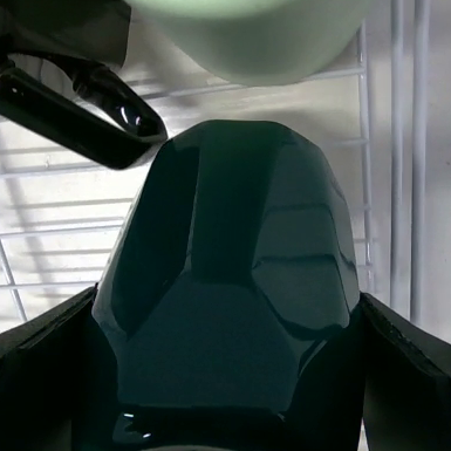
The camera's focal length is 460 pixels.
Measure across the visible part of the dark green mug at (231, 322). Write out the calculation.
True span ≈ 6.6 cm
Edges: (89, 319), (357, 326)
Apparent span = √((357 − 89)² + (326 − 319)²) = 268 px
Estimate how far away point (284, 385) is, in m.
0.098
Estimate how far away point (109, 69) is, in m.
0.178
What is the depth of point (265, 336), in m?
0.103
